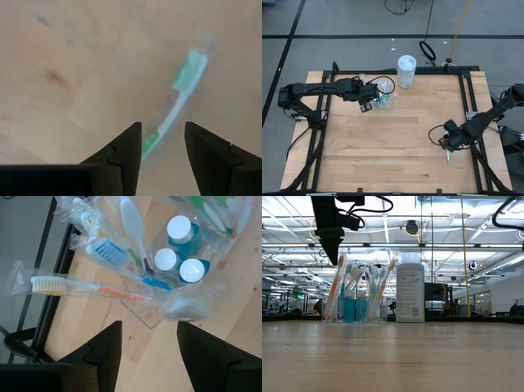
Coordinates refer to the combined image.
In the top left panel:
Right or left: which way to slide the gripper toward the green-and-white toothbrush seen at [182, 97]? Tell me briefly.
For the green-and-white toothbrush seen at [182, 97], it's right.
